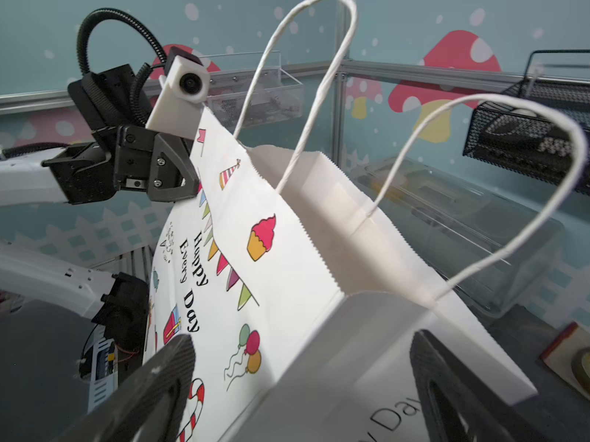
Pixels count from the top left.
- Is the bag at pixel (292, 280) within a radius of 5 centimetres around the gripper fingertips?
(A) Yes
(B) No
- (A) Yes
